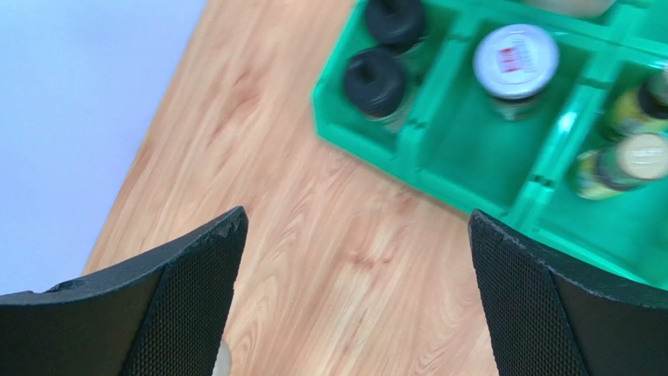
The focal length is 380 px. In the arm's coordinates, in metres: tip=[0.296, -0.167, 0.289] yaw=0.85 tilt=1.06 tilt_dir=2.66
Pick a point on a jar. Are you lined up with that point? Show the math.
Jar: pixel (516, 53)
Spot straight below the gripper: (463, 220)
Error right in the picture ≈ 0.062 m
Error up in the picture ≈ 0.137 m
Picture right, in the arm's axes = (cos(yaw), sin(yaw)) = (cos(0.85), sin(0.85)) = (0.660, 0.751)
Picture up, in the arm's axes = (-sin(yaw), cos(yaw)) = (-0.751, 0.660)
Move = error right * picture right + error up * picture up = 0.062 * (0.660, 0.751) + 0.137 * (-0.751, 0.660) = (-0.062, 0.137) m
Target = tip + move = (0.296, -0.167) + (-0.062, 0.137) = (0.234, -0.030) m
Distance to move = sqrt((-0.062)^2 + 0.137^2) = 0.150 m
Lined up (within 0.02 m)? 0.150 >= 0.02, so no
